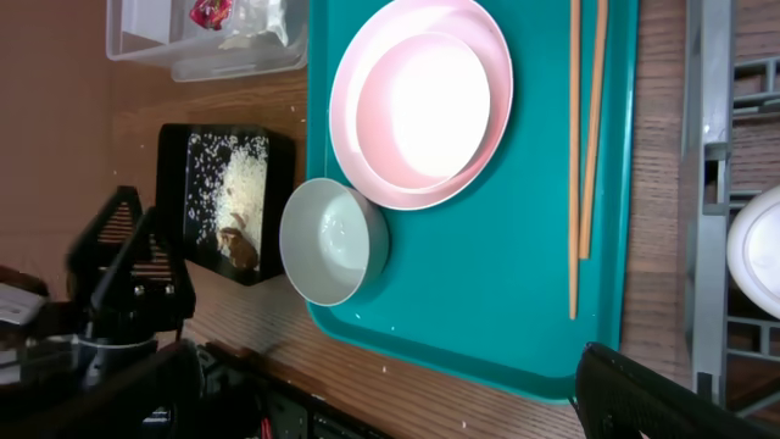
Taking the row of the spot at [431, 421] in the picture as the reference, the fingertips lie above it.
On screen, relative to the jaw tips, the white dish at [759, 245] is higher.
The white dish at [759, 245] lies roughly 154 mm from the fingertips.
